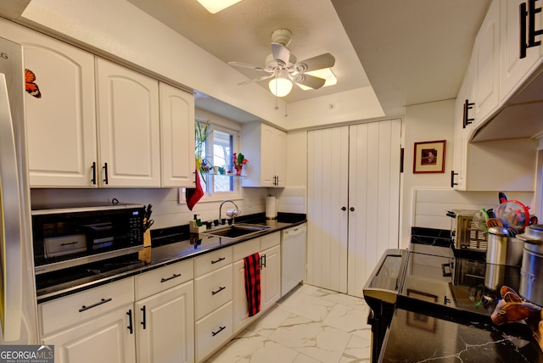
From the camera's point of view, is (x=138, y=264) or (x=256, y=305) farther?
(x=256, y=305)

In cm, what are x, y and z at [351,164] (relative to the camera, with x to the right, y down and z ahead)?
(103, -21, 293)

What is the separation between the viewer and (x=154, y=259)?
148 centimetres

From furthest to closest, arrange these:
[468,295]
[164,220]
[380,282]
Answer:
[164,220] > [380,282] > [468,295]

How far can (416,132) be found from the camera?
233cm

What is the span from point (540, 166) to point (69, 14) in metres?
3.09

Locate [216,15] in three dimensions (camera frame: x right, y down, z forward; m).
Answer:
(-0.39, -1.18, 1.61)

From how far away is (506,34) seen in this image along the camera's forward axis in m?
0.84

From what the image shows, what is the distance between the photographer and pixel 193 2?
1.50 m

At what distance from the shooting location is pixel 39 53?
115 cm

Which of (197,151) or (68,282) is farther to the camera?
(197,151)

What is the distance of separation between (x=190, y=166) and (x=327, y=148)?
6.13ft

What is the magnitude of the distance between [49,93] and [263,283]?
88.1 inches

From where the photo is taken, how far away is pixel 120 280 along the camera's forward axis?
1.25 metres

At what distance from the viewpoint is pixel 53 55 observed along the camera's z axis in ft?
3.95

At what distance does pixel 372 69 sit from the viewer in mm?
1600

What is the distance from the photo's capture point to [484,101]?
112 centimetres

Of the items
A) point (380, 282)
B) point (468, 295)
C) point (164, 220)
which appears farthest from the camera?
point (164, 220)

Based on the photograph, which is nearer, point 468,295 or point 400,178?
point 468,295

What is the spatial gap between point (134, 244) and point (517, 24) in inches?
82.6

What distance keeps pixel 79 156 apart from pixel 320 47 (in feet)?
6.36

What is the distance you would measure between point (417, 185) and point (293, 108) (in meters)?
1.85

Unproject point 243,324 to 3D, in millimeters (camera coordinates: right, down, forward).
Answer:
(-260, 1347, 2145)
